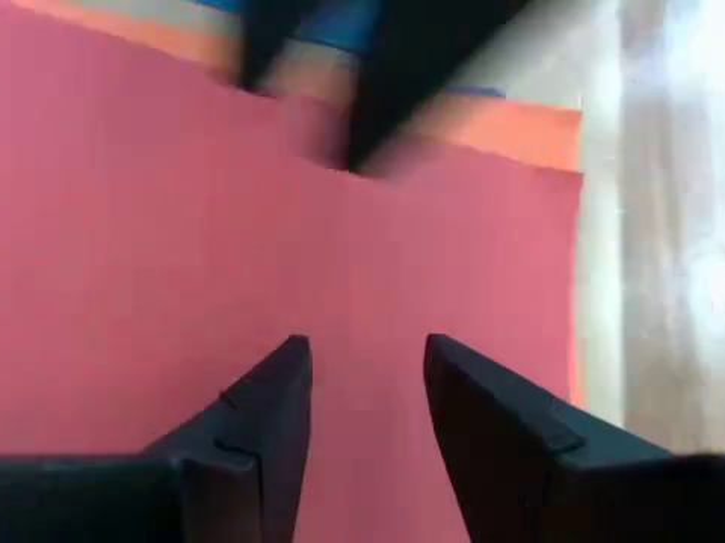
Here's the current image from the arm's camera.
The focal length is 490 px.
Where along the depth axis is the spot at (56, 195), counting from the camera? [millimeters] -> 119 millimeters
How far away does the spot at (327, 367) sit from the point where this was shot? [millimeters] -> 129 millimeters
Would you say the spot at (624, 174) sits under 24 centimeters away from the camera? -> Yes
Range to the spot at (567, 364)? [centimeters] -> 15.3 centimeters
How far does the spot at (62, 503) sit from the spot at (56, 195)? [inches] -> 4.3 inches
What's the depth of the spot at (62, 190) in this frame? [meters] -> 0.120 meters
